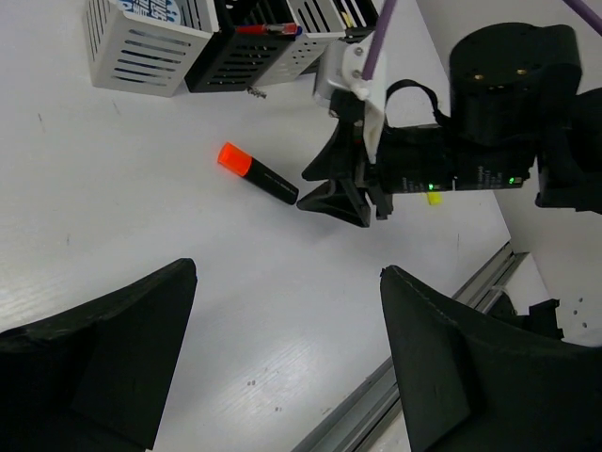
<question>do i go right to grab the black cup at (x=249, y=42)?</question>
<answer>No.</answer>
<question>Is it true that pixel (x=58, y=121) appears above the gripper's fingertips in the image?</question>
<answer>Yes.</answer>
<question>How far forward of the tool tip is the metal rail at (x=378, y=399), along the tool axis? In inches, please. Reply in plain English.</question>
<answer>Depth-wise, along the approach, the metal rail at (x=378, y=399) lies in front of the fingers by 2 in.</answer>
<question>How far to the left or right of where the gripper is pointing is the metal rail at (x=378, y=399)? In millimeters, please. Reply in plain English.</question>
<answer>The TCP must translate sideways to align with the metal rail at (x=378, y=399), by 104 mm right.</answer>
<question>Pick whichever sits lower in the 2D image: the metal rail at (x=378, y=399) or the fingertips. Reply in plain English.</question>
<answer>The metal rail at (x=378, y=399) is lower in the 2D image.</answer>
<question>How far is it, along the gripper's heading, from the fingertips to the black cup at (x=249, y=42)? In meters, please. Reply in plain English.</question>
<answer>Ignoring sideways offset, the black cup at (x=249, y=42) is ahead of the fingertips along the gripper's pointing direction by 0.27 m.</answer>
